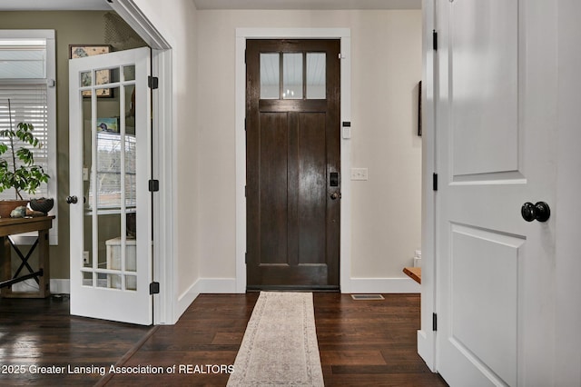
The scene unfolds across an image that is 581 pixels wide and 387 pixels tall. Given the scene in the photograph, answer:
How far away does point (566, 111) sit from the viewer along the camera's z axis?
99 cm

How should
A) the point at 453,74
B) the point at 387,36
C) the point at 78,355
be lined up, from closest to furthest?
the point at 453,74 < the point at 78,355 < the point at 387,36

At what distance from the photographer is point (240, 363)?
195 cm

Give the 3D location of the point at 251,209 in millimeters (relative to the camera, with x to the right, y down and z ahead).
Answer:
(-378, 152, 3428)

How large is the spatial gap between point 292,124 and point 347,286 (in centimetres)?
162

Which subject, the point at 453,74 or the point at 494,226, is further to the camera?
the point at 453,74

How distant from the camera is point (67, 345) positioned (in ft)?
7.36

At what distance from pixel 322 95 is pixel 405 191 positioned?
1201 mm

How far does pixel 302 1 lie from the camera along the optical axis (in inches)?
128

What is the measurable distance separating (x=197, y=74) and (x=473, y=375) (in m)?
3.11

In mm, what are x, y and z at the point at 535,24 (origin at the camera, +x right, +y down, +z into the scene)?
(754, -519, 1103)

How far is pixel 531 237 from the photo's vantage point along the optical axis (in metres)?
1.13

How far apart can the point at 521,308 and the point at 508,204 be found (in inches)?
13.6

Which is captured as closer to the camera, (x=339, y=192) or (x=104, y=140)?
(x=104, y=140)

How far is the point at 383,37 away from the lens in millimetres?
3381

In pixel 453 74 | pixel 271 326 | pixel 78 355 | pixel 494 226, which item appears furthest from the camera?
pixel 271 326

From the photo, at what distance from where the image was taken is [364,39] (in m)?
3.38

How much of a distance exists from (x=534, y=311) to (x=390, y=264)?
233 cm

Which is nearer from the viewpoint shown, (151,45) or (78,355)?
(78,355)

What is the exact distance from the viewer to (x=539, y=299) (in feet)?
3.56

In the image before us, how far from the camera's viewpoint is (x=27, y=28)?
3381 mm

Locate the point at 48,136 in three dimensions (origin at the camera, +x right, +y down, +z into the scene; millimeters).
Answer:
(-2288, -537, 3385)

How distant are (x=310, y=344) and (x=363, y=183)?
1.68 meters
